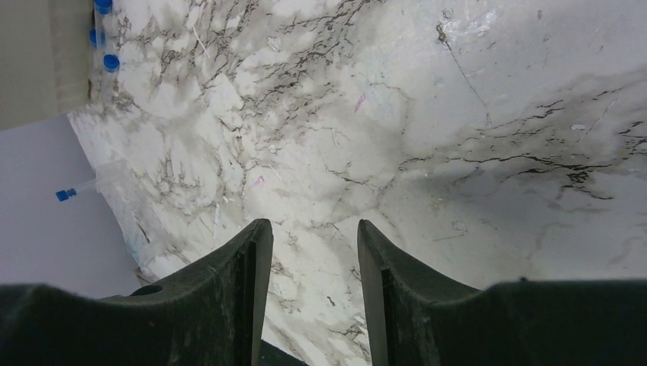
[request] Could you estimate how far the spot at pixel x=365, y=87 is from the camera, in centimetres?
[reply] 16.0 centimetres.
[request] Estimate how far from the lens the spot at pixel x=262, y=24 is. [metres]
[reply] 0.190 metres.
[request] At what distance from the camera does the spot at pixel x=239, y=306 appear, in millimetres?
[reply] 96 millimetres.
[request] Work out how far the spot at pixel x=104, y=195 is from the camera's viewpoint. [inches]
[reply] 24.6 inches.
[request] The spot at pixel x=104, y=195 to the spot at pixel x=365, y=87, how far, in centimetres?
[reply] 64.4 centimetres.
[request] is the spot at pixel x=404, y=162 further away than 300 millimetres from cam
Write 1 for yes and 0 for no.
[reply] 0
